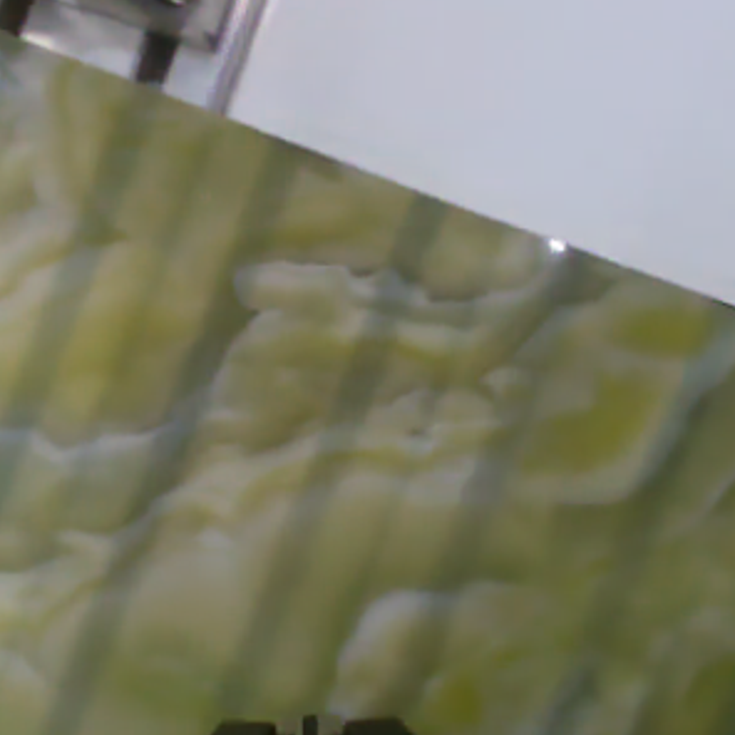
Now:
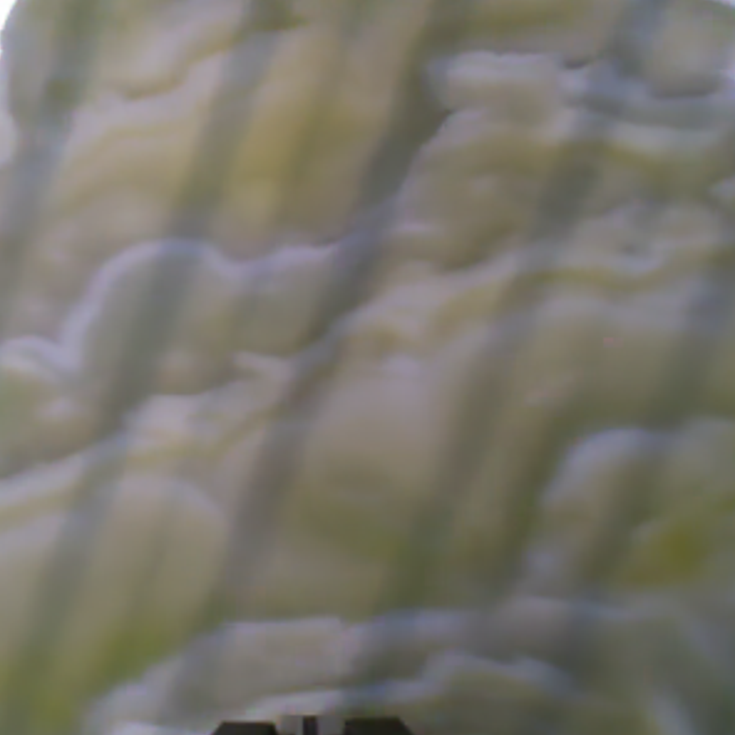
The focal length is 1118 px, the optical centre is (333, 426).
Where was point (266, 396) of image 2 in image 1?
[89, 570]
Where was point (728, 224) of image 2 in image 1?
[499, 408]
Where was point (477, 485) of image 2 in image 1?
[285, 648]
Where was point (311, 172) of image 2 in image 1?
[129, 367]
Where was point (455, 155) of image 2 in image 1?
[256, 351]
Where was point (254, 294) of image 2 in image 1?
[78, 477]
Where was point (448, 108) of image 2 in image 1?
[253, 310]
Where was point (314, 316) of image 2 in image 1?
[133, 496]
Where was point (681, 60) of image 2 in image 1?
[454, 268]
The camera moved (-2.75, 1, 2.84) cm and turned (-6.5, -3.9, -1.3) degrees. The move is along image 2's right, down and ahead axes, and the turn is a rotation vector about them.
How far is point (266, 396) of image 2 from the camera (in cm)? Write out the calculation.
Match in image 1: (89, 570)
Lens distortion: small
Corrected for the turn = (89, 570) rotated by (6.5, 3.9, 1.3) degrees = (168, 437)
Shift in x = 168 - 266 = -98 px
Pixels from centre = 168 - 333 = -165 px
Depth = (focal length * move right - pixels from centre * move ahead) / shift = (1118 * (-2.75) - (-165) * 2.84) / (-98) = (-3074.5 - (-468.6)) / (-98) = -2605.9 / (-98) = 26.6 cm
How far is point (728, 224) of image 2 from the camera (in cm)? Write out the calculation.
Match in image 1: (499, 408)
Lens distortion: small
Corrected for the turn = (499, 408) rotated by (6.5, 3.9, 1.3) degrees = (581, 284)
Shift in x = 581 - 728 = -147 px
Pixels from centre = 581 - 333 = 248 px
Depth = (focal length * move right - pixels from centre * move ahead) / shift = (1118 * (-2.75) - 248 * 2.84) / (-147) = (-3074.5 - 704.32) / (-147) = -3778.82 / (-147) = 25.7 cm
